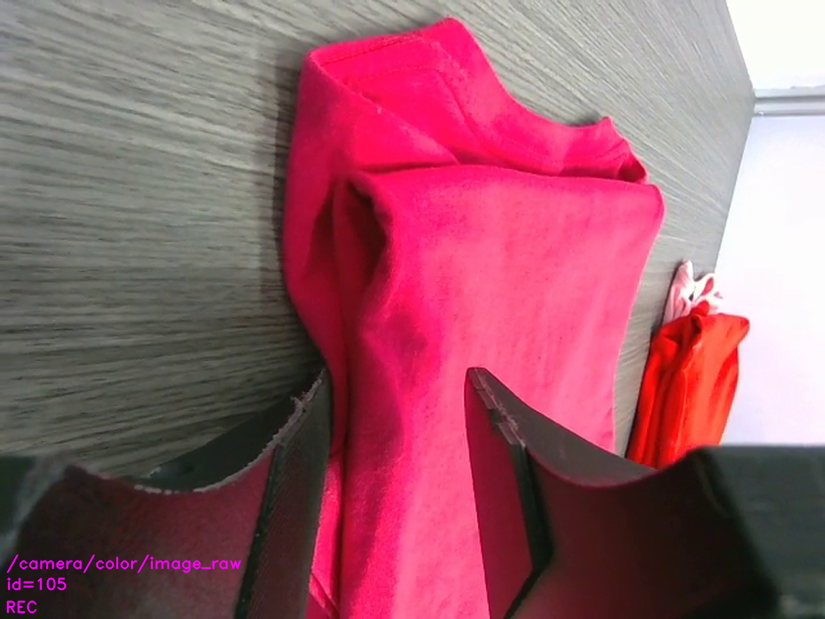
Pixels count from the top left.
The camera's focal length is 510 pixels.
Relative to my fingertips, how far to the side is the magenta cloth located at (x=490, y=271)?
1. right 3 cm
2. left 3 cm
1
